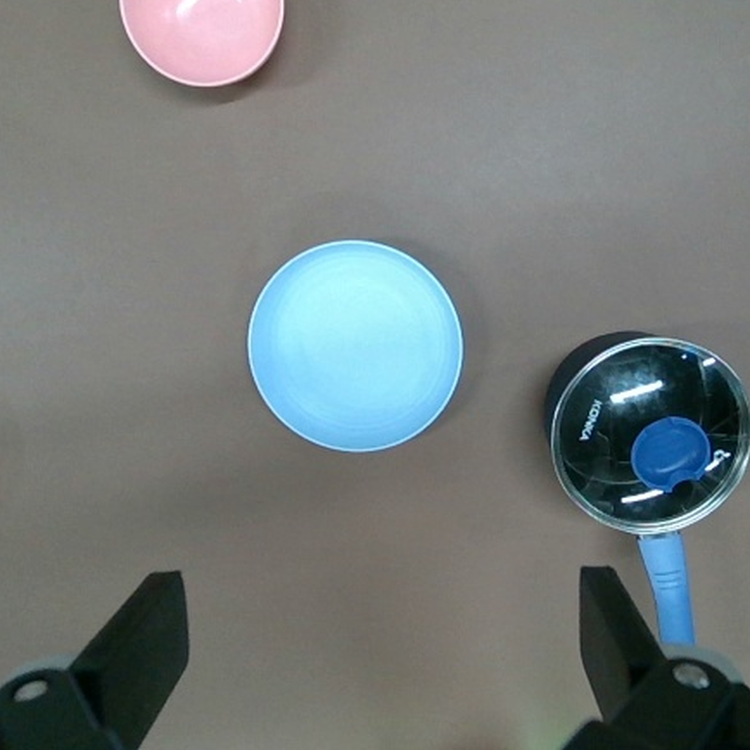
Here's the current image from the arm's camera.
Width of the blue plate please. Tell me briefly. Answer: It measures about 8 inches.
